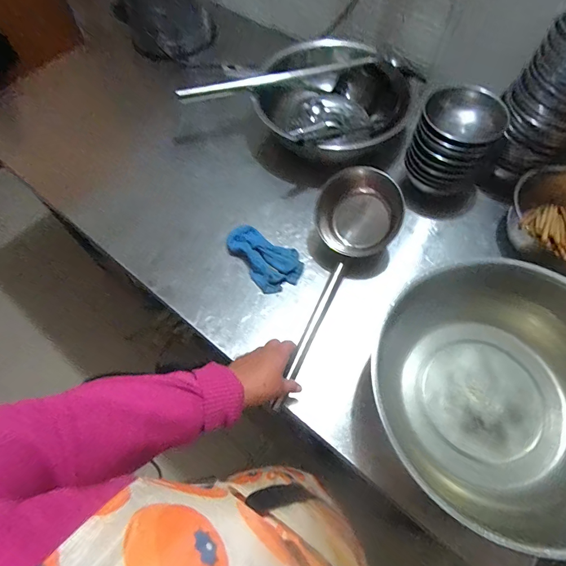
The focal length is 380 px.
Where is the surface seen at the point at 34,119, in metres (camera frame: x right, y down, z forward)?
(-0.746, -0.491, 1.126)

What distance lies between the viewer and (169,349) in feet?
4.09

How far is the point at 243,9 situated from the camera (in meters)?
1.05

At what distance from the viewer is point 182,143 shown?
2.883ft

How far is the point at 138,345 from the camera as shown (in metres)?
1.23

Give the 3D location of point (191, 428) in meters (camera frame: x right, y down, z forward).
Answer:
(-0.105, 0.167, 0.432)

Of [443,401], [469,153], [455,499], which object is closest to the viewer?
[455,499]

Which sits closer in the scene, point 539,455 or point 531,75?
point 539,455

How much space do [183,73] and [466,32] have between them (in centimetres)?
76.0

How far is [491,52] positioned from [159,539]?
0.96 meters

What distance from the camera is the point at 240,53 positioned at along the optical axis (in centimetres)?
111.7

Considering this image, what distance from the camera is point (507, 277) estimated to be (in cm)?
56.8

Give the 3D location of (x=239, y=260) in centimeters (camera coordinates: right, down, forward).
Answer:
(-8.6, -4.5, 73.9)

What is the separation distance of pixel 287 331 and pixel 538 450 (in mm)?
420

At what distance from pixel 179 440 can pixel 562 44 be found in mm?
810

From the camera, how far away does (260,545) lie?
25.5cm

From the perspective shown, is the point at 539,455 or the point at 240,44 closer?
the point at 539,455

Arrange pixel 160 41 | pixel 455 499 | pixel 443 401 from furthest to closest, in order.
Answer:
pixel 160 41
pixel 443 401
pixel 455 499

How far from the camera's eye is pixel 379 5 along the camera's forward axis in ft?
2.69

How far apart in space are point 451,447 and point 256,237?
0.49m

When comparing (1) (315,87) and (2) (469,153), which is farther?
(1) (315,87)

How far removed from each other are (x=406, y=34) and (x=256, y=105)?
1.230 ft

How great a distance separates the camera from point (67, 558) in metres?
0.18
